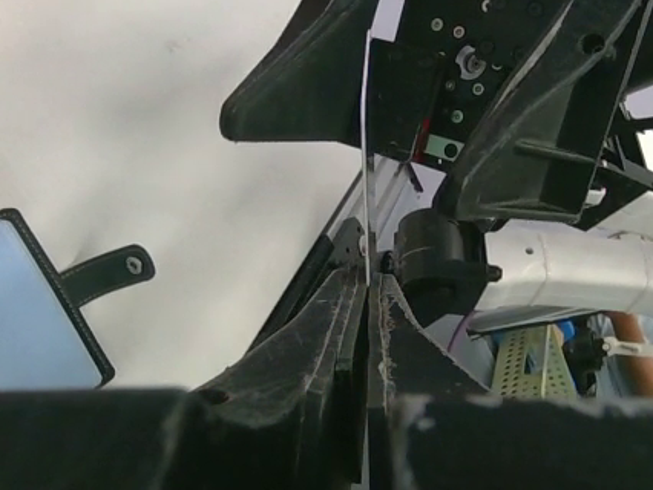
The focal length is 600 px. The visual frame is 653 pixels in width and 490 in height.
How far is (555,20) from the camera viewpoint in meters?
0.198

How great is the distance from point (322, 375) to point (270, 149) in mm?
463

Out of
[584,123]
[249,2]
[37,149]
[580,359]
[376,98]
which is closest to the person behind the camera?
[584,123]

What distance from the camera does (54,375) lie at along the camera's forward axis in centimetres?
30.8

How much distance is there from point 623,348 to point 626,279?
105.6cm

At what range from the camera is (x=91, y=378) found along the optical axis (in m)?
0.324

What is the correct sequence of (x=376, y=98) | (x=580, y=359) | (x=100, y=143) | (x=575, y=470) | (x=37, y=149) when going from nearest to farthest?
1. (x=575, y=470)
2. (x=376, y=98)
3. (x=37, y=149)
4. (x=100, y=143)
5. (x=580, y=359)

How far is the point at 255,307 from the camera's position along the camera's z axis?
461 millimetres

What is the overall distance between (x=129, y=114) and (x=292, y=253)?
182 mm

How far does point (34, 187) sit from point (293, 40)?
183mm

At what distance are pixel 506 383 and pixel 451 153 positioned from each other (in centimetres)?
66.4

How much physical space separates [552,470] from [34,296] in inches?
12.51

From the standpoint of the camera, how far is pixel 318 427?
5.9 centimetres

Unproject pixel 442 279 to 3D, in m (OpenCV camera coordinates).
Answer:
(0.089, 0.026, 0.454)

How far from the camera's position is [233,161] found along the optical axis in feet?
1.577

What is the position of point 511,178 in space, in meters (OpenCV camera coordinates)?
(0.060, -0.022, 0.191)

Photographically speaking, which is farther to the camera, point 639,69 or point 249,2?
point 249,2

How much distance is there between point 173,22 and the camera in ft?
1.501

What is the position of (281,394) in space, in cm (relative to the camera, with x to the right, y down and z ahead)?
(-0.5, 1.8, 7.5)

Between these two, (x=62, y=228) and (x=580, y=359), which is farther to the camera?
(x=580, y=359)

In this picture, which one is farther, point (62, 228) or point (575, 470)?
point (62, 228)

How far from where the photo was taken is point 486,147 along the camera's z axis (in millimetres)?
173

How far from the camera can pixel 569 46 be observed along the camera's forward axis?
0.623 feet
